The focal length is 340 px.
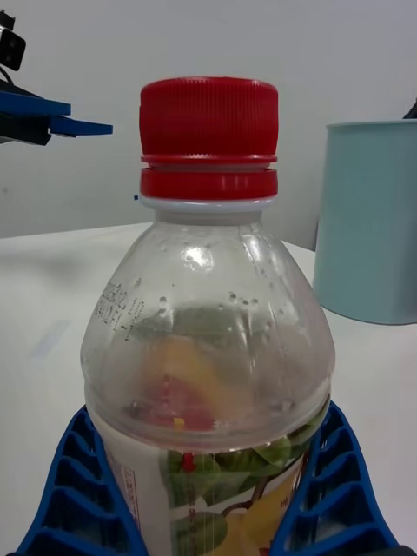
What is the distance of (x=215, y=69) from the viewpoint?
54.53 inches

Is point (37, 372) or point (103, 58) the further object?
point (103, 58)

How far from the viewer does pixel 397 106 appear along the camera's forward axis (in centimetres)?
191.7

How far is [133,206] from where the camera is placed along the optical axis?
1.43 metres

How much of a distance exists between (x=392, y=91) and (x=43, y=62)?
176.8cm

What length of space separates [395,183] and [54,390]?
0.38m

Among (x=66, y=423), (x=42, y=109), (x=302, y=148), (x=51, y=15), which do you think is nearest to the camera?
(x=66, y=423)

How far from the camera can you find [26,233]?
1291mm

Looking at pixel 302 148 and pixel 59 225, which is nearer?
pixel 59 225

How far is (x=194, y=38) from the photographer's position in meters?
1.31

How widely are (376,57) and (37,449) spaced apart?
2.21 meters

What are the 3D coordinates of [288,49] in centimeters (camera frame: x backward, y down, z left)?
(-150.1, -103.2, -37.5)

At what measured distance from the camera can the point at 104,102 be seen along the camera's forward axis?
1247 mm

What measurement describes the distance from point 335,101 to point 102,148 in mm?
1193

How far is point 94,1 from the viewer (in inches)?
44.38

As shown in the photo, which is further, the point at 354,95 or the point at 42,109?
the point at 354,95

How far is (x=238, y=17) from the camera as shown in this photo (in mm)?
1358

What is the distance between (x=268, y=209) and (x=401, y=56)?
113.3 cm

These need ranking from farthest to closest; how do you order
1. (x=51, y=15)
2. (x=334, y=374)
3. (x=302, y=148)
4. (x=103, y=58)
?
1. (x=302, y=148)
2. (x=103, y=58)
3. (x=51, y=15)
4. (x=334, y=374)

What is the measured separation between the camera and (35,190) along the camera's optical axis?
1.25 meters

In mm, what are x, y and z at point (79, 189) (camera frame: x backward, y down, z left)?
(-1317, -352, 485)

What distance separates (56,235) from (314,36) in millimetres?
1511

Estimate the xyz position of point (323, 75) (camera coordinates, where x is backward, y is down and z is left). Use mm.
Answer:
(-1623, -990, -572)
